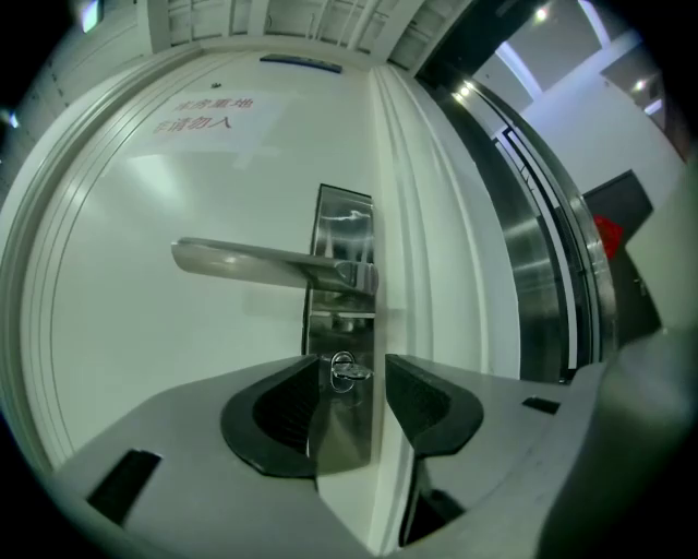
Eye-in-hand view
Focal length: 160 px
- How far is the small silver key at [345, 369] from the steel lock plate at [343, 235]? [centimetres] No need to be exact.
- Roughly 13 cm
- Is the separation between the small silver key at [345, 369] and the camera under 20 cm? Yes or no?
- Yes
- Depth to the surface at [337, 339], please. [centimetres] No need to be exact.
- Roughly 14 cm
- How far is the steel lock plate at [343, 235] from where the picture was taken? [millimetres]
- Roughly 176 mm
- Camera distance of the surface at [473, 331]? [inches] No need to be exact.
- Roughly 6 in
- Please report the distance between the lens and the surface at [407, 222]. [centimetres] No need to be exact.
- Roughly 18 cm
